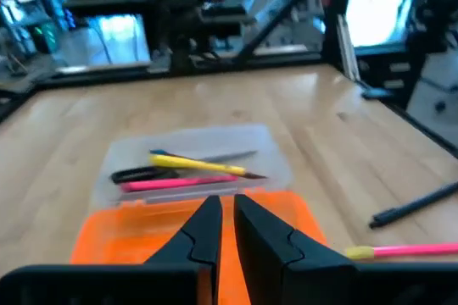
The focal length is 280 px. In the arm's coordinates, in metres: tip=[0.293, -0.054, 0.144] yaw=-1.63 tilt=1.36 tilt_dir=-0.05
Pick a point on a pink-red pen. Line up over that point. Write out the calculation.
Pink-red pen: at (180, 183)
Spot straight below the gripper: below the picture
Error right in the picture: about -0.041 m
Error up in the picture: about 0.177 m
Picture right, in the arm's axes = (cos(yaw), sin(yaw)) = (cos(-1.63), sin(-1.63)) = (-0.059, -0.998)
Picture up, in the arm's axes = (-sin(yaw), cos(yaw)) = (0.998, -0.059)
Move = error right * picture right + error up * picture up = -0.041 * (-0.059, -0.998) + 0.177 * (0.998, -0.059) = (0.179, 0.030) m
New position = tip + move = (0.293, -0.054) + (0.179, 0.030) = (0.472, -0.024) m
Distance to move = sqrt(0.179^2 + 0.030^2) = 0.181 m
Already lined up (within 0.02 m)? 0.181 >= 0.02, so no
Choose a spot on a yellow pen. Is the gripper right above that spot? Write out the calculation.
Yellow pen: at (198, 163)
Spot straight below the gripper: below the picture
Error right in the picture: about -0.020 m
Error up in the picture: about 0.213 m
Picture right, in the arm's axes = (cos(yaw), sin(yaw)) = (cos(-1.63), sin(-1.63)) = (-0.059, -0.998)
Picture up, in the arm's axes = (-sin(yaw), cos(yaw)) = (0.998, -0.059)
Move = error right * picture right + error up * picture up = -0.020 * (-0.059, -0.998) + 0.213 * (0.998, -0.059) = (0.214, 0.007) m
New position = tip + move = (0.293, -0.054) + (0.214, 0.007) = (0.507, -0.047) m
Distance to move = sqrt(0.214^2 + 0.007^2) = 0.214 m
Lined up (within 0.02 m)? 0.214 >= 0.02, so no
